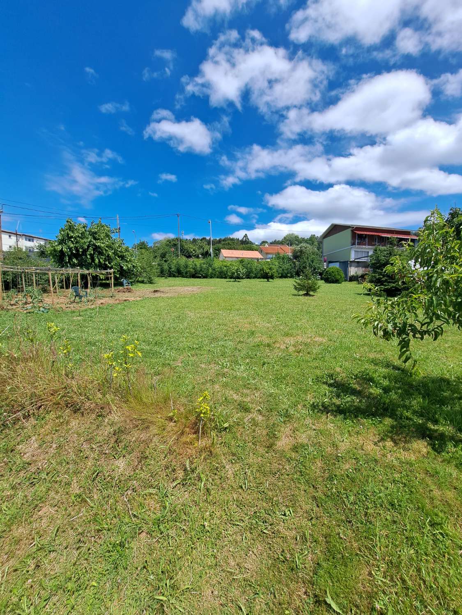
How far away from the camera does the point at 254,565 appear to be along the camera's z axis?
4.62 feet

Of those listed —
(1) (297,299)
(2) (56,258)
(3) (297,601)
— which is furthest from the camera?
(2) (56,258)

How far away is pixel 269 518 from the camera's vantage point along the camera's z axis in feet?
5.38

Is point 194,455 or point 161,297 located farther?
point 161,297

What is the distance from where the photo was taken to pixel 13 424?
2.46m

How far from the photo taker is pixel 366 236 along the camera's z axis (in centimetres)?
3144

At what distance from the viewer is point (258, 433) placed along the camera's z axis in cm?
241

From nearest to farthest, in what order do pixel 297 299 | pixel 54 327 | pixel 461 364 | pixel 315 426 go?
1. pixel 315 426
2. pixel 54 327
3. pixel 461 364
4. pixel 297 299

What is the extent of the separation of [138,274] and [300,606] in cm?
2262

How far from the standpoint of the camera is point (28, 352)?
3.02m

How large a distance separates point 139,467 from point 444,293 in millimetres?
2873

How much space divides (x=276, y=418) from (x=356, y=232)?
3382cm

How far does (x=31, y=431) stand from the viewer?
239 cm

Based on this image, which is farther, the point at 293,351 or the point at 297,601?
the point at 293,351

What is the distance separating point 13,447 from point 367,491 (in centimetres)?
303

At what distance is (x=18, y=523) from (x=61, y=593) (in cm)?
63

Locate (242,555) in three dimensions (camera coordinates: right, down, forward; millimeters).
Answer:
(72, 1493, 1455)

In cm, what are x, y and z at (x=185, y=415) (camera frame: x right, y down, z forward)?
(-47, 111, 247)

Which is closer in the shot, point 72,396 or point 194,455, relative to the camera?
point 194,455

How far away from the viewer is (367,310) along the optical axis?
2352mm

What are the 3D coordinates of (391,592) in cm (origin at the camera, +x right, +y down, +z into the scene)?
(83, 148, 125)

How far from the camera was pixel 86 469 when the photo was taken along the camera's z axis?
201 cm

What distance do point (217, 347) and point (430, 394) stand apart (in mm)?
3338
